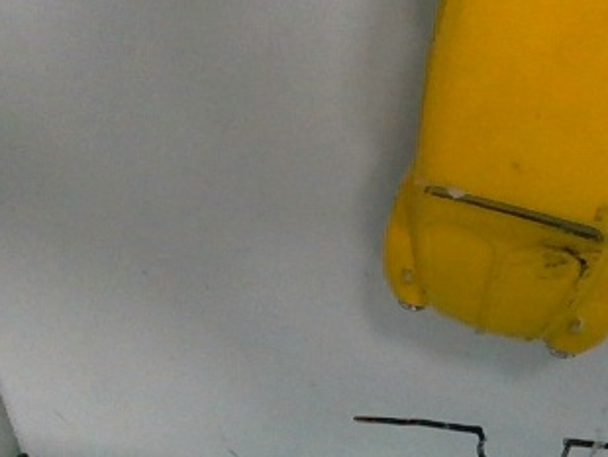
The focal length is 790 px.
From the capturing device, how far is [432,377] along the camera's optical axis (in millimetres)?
189

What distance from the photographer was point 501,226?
136 millimetres

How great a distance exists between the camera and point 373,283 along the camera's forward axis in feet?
0.602

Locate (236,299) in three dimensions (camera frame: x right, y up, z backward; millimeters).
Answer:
(-17, -18, -200)

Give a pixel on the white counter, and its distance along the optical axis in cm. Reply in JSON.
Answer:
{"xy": [185, 108], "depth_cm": 18.3}

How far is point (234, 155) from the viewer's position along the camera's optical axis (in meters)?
0.183

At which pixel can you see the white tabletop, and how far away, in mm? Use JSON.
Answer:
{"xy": [165, 206], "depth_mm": 196}

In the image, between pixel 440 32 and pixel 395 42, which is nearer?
pixel 440 32

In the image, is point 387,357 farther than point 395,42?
Yes

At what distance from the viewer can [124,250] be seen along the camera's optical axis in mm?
207

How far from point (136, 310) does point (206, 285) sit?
1.02 inches

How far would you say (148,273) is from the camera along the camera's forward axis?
20.7 centimetres

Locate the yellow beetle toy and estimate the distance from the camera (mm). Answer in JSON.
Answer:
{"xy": [575, 71], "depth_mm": 113}

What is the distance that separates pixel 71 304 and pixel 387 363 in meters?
0.093

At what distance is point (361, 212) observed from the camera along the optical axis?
0.177 meters

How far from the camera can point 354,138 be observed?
0.560 feet

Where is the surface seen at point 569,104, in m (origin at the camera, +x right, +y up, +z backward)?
(0.038, 0.017, -0.115)

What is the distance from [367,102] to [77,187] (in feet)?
0.272

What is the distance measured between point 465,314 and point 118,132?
0.095 m
